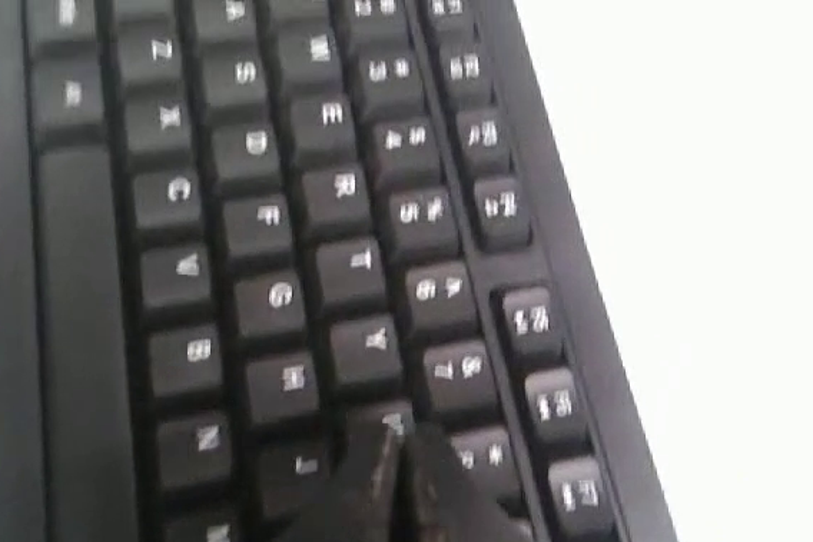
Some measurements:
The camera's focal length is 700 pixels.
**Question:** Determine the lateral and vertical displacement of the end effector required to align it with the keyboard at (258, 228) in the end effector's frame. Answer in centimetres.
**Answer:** It's 3.2cm left and 3.6cm up.

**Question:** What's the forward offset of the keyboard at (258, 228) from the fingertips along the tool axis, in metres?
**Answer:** Approx. 0.058m.

